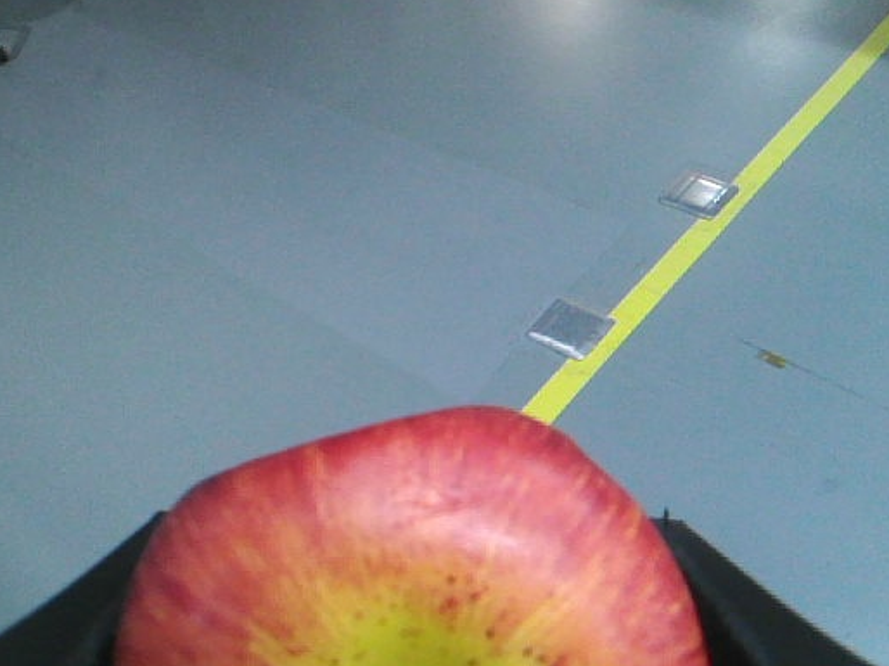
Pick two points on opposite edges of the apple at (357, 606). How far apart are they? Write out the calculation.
Physical span ≈ 6.0 cm
Endpoints: (127, 606), (692, 606)
Span in the image = 692 - 127 = 565 px
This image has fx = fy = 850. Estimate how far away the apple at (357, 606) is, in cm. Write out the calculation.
Distance = focal length × physical span / span in the image = 850 × 6.0 / 565 = 9.0 cm
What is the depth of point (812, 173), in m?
1.75
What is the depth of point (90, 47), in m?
2.51
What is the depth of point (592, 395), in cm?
143.4
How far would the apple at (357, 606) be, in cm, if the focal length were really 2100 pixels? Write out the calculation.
Distance = focal length × physical span / span in the image = 2100 × 6.0 / 565 = 22.3 cm
